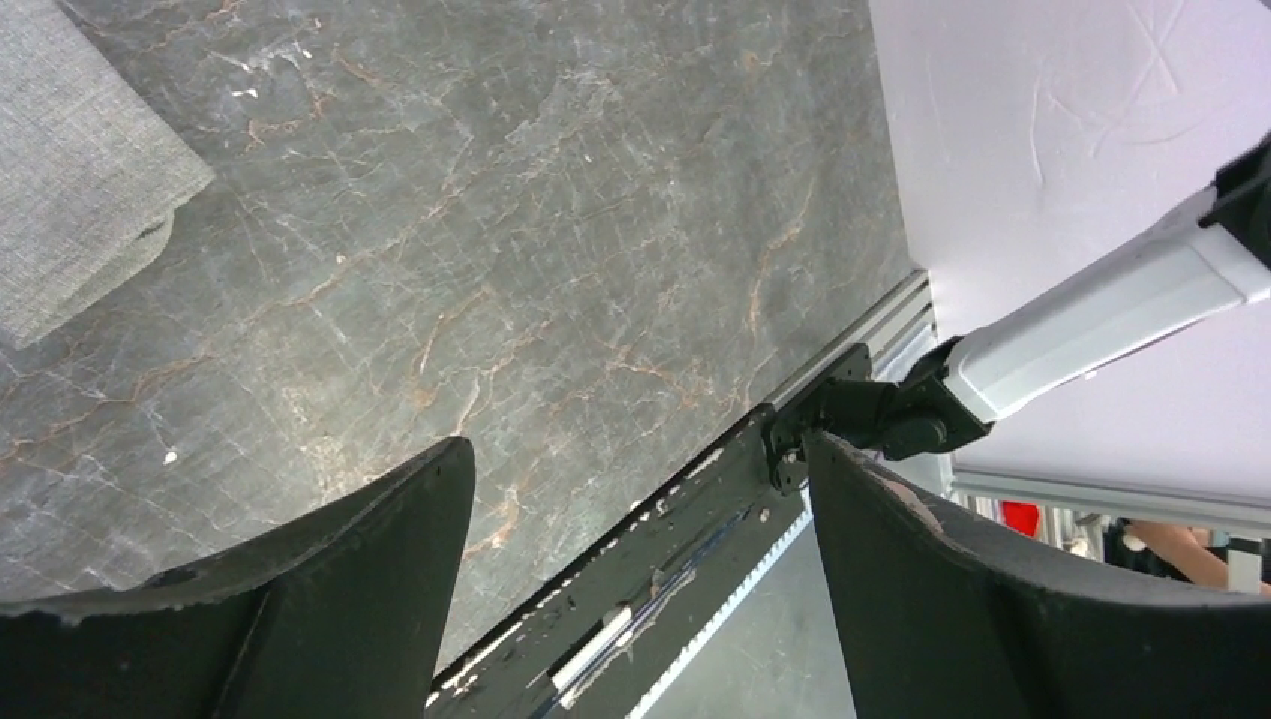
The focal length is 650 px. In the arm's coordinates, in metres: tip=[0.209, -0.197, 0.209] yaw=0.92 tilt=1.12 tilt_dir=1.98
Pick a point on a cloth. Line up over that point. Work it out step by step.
Cloth: pixel (99, 168)
Spot straight below the gripper: (321, 412)
Gap right in the image ~ -0.081 m
Gap up in the image ~ 0.085 m
Image right, in the arm's axes = (cos(yaw), sin(yaw)) = (cos(0.92), sin(0.92)) = (0.606, 0.796)
Image up, in the arm's axes = (-sin(yaw), cos(yaw)) = (-0.796, 0.606)
Move = gap right * image right + gap up * image up = -0.081 * (0.606, 0.796) + 0.085 * (-0.796, 0.606) = (-0.117, -0.013) m
New position = tip + move = (0.209, -0.197) + (-0.117, -0.013) = (0.092, -0.210) m
Length of the move = sqrt((-0.117)**2 + (-0.013)**2) = 0.118 m
Lined up before moving (within 0.02 m)? 0.118 >= 0.02, so no
